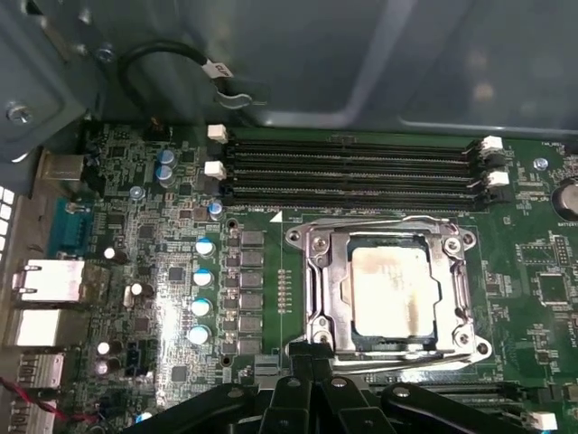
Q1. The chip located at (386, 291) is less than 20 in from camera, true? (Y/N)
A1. Y

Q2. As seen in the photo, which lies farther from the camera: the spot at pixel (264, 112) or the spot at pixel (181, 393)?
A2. the spot at pixel (264, 112)

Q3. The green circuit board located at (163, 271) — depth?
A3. 7.0 in

